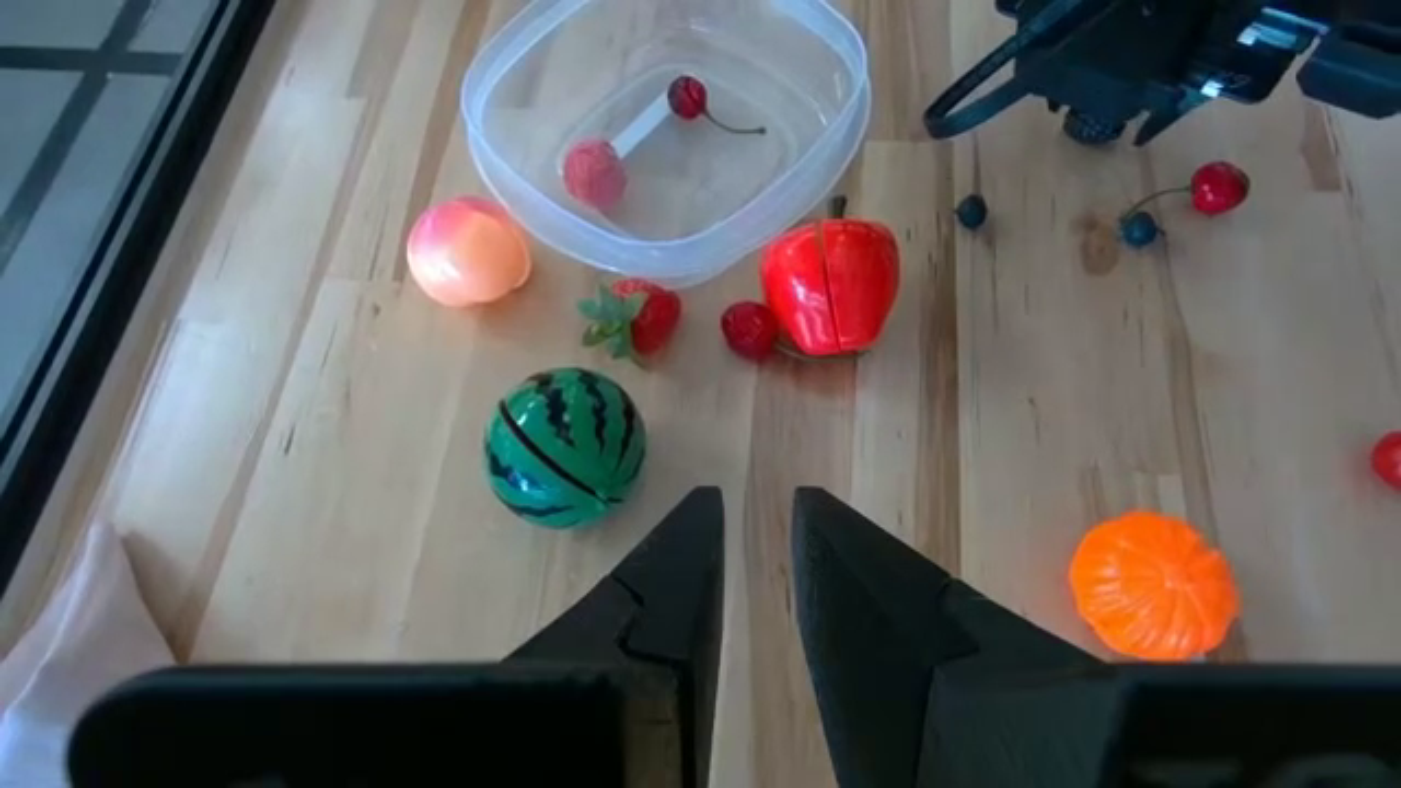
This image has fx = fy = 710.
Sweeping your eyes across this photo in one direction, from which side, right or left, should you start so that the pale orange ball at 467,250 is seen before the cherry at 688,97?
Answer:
left
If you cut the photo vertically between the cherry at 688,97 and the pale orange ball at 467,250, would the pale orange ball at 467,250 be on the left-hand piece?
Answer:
yes
